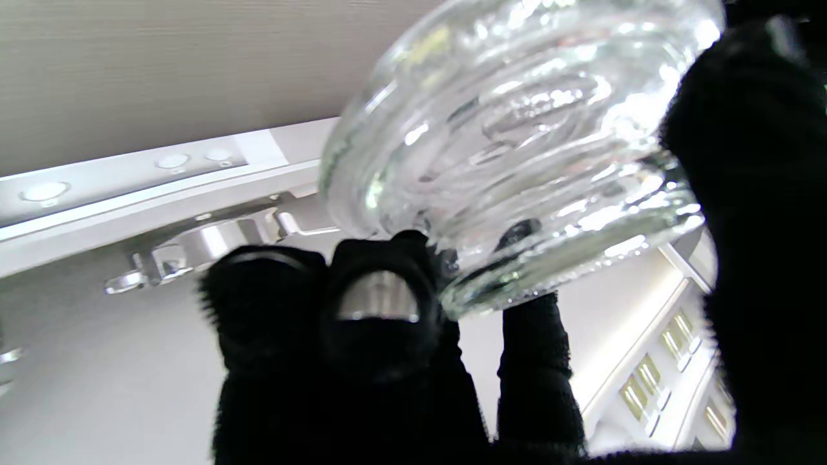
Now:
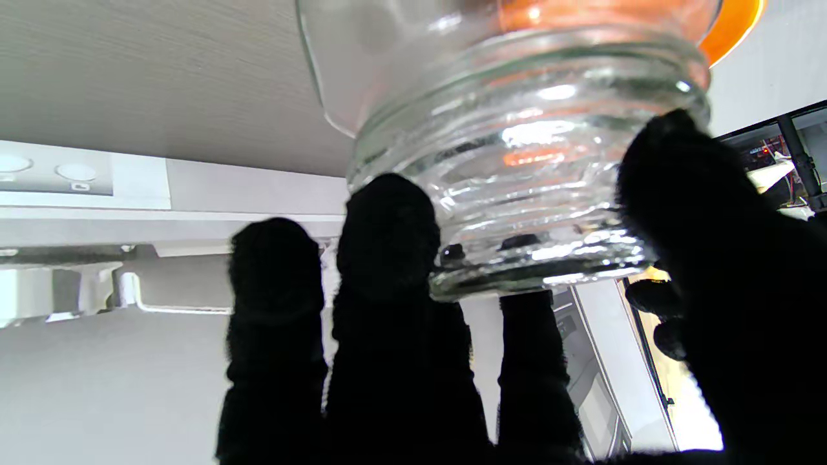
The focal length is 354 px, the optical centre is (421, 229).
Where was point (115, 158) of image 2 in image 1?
[237, 138]
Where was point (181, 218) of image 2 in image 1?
[299, 168]
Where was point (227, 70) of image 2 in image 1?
[295, 16]
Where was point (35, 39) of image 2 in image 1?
[171, 40]
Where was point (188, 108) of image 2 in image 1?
[275, 69]
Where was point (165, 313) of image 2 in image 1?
[317, 235]
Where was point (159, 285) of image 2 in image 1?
[305, 217]
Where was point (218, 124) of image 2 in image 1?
[298, 77]
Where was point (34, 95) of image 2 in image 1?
[178, 94]
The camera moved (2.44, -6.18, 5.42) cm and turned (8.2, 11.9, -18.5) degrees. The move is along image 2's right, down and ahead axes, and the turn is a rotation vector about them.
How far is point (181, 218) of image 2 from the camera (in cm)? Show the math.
Match in image 1: (299, 168)
Lens distortion: small
Without the rotation = (299, 168) rotated by (-8.2, -11.9, 18.5) degrees = (235, 165)
Parallax in x = 235 - 181 = 54 px
Pixels from centre = 235 - 421 = -186 px
Depth = (focal length × move right - pixels from centre × move ahead) / parallax = (354 × 2.44 - (-186) × 5.42) / 54 = (863.76 - (-1008.12)) / 54 = 1871.88 / 54 = 34.7 cm
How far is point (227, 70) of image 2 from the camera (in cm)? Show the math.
Match in image 1: (295, 16)
Lens distortion: small
Without the rotation = (295, 16) rotated by (-8.2, -11.9, 18.5) degrees = (289, 27)
Parallax in x = 289 - 227 = 62 px
Pixels from centre = 289 - 421 = -132 px
Depth = (focal length × move right - pixels from centre × move ahead) / parallax = (354 × 2.44 - (-132) × 5.42) / 62 = (863.76 - (-715.44)) / 62 = 1579.2 / 62 = 25.5 cm
